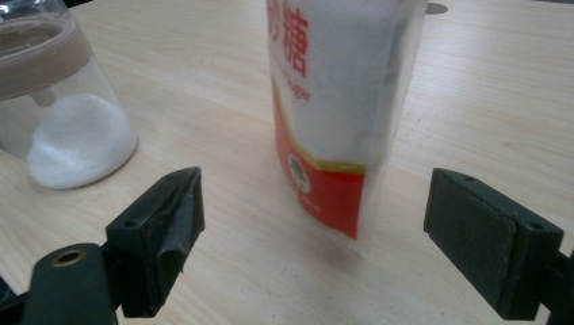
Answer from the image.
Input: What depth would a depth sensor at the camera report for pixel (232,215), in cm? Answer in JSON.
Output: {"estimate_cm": 19}
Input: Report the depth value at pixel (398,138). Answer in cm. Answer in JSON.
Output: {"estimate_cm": 23}
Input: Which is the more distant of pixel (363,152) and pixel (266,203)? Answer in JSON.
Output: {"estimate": "pixel (266,203)"}
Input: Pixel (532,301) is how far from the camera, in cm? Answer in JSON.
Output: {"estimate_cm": 7}
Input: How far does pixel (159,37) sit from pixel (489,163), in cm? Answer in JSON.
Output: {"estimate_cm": 41}
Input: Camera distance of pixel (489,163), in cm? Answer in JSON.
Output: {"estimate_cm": 20}
